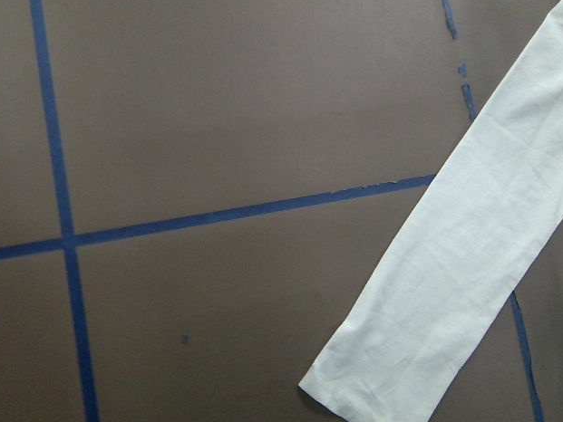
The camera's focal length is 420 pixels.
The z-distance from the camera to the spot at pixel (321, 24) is 41.8 centimeters.
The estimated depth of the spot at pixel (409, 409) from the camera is 38.3 centimeters.
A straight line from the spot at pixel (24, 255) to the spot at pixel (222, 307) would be 16.6 centimeters long.
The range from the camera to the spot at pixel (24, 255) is 33.9 centimeters.
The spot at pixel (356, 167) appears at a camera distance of 40.6 centimeters.
